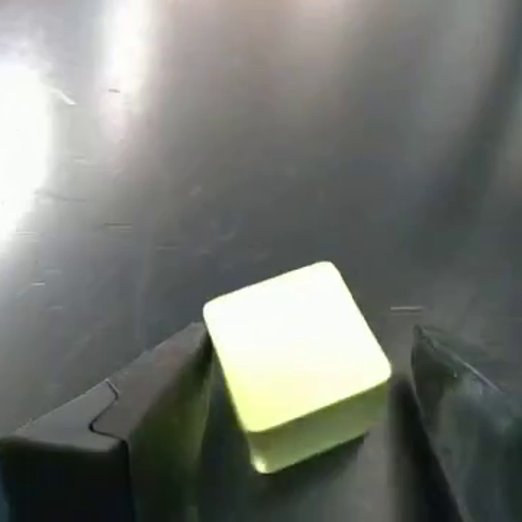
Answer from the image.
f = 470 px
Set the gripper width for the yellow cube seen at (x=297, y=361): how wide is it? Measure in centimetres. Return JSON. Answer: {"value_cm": 3.1}
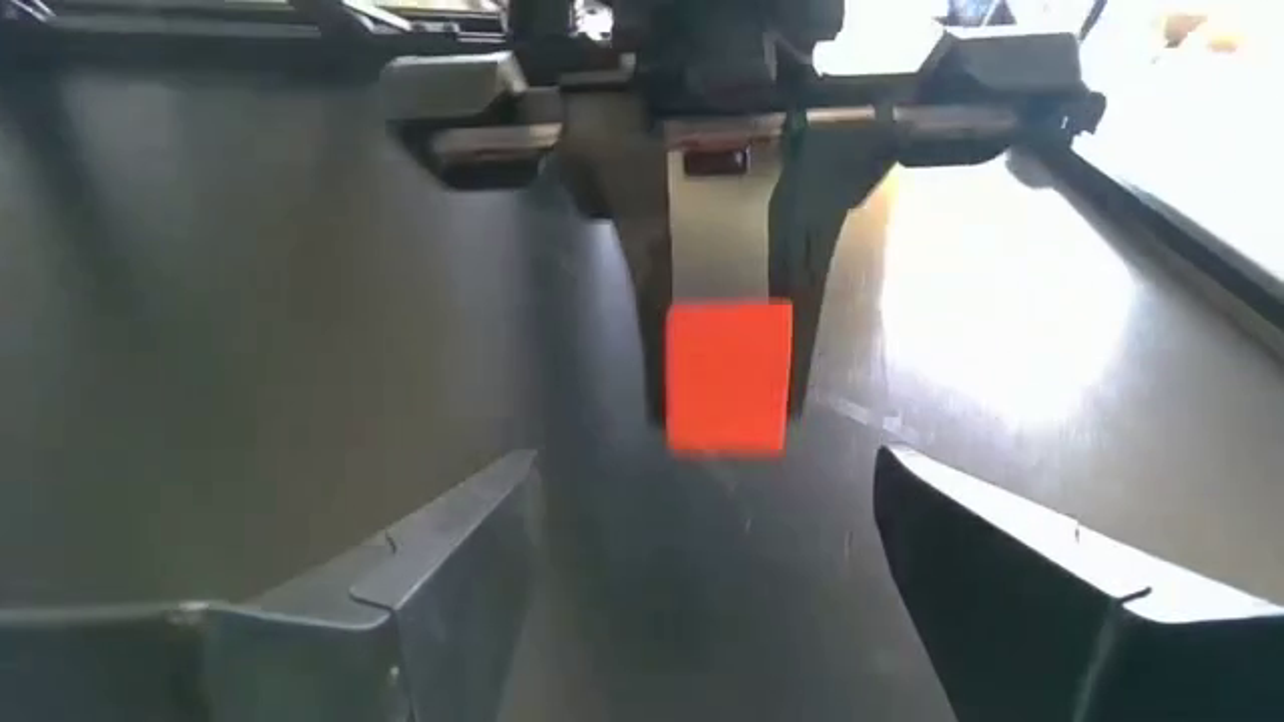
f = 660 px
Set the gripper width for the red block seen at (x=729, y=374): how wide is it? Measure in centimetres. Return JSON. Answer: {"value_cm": 3.1}
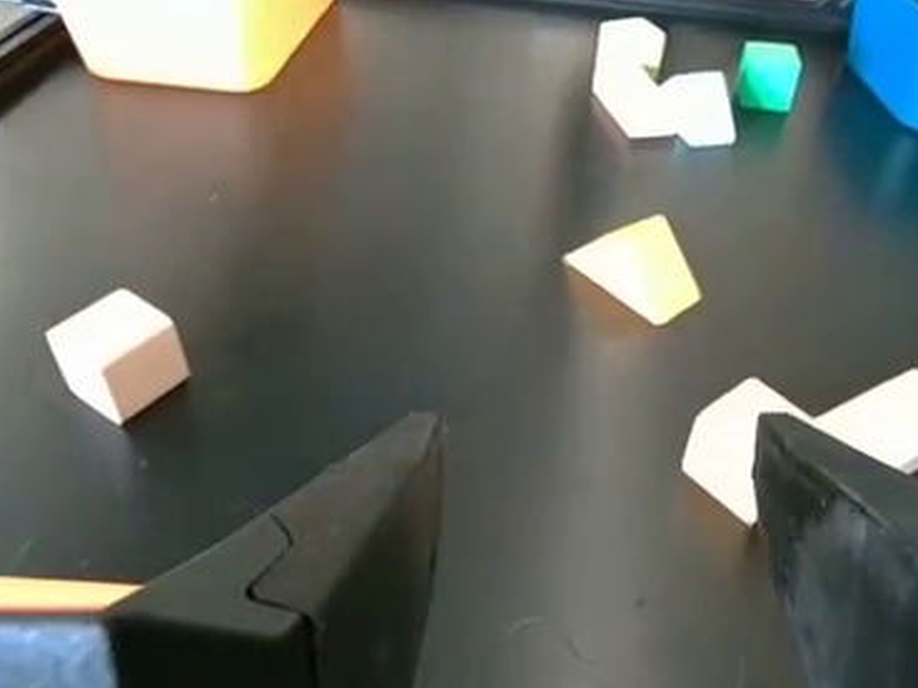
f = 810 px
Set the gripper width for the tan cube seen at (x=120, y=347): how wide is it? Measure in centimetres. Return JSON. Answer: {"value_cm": 4.4}
